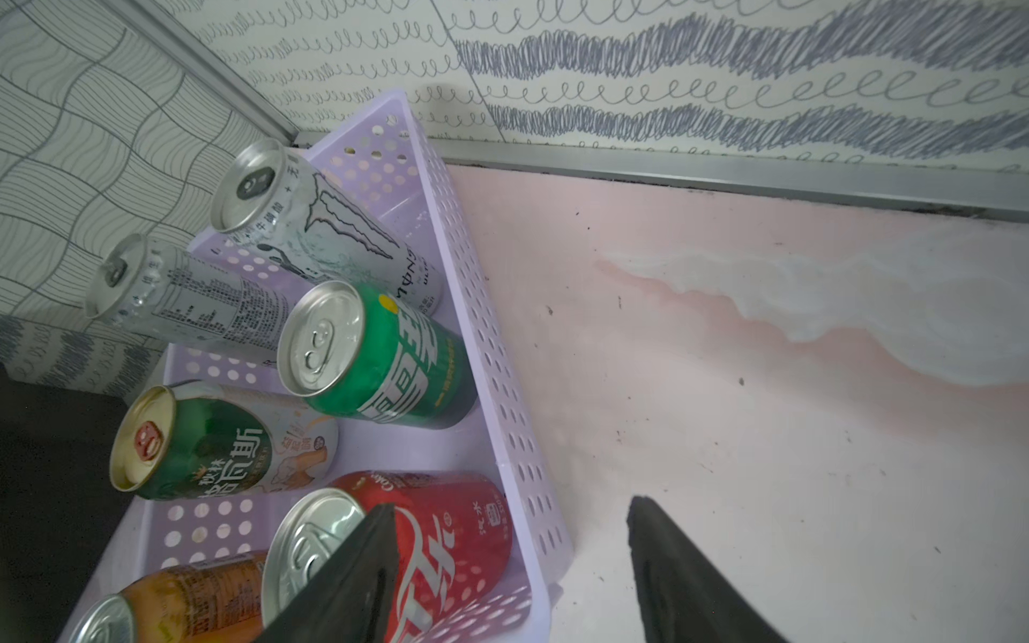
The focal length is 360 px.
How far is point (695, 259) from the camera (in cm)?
23.0
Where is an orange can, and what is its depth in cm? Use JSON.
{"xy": [191, 604], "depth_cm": 17.3}
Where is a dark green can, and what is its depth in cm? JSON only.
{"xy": [373, 363], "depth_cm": 16.7}
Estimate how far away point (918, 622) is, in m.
0.146
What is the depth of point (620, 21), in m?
0.209
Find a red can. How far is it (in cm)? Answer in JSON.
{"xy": [452, 507], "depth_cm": 16.9}
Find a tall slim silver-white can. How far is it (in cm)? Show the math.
Location: (158, 293)
Endpoints: (176, 342), (201, 260)
Span in the image = sqrt((201 - 176)**2 + (342 - 260)**2) = 86 px
True span ~ 5.3 cm
Distance = focal length * true span / span in the image = 360 * 5.3 / 86 = 22.2 cm
